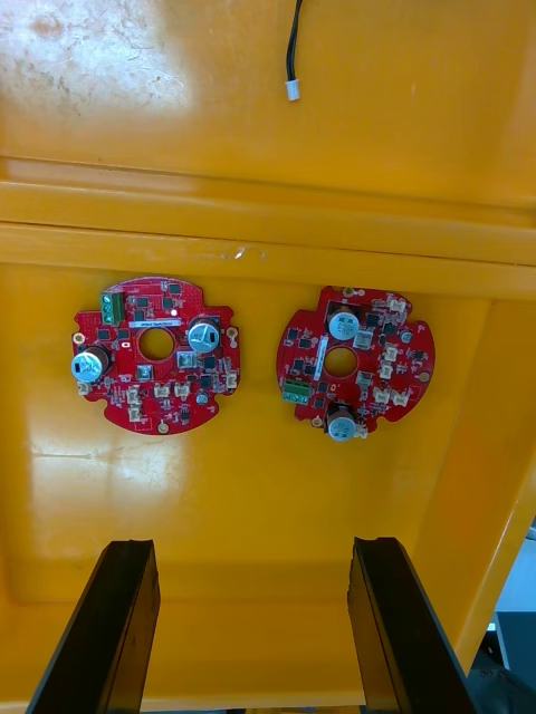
Q1. Depth reading at the point at x=180, y=358?
(1) 13.9 cm
(2) 24.6 cm
(3) 7.9 cm
A1. 2

Q2. What is the depth value of the point at x=429, y=397?
(1) 18.9 cm
(2) 27.9 cm
A2. 2

Q3. Tell me: the point at x=140, y=249 or the point at x=219, y=382, which is nearer the camera?
(1) the point at x=140, y=249
(2) the point at x=219, y=382
A3. 1

Q4. how far between the point at x=356, y=111 and the point at x=429, y=397
(1) 17.3 cm
(2) 32.6 cm
(3) 61.4 cm
A4. 1

Q5. What's the depth to the point at x=233, y=503?
(1) 30.1 cm
(2) 14.1 cm
A5. 1

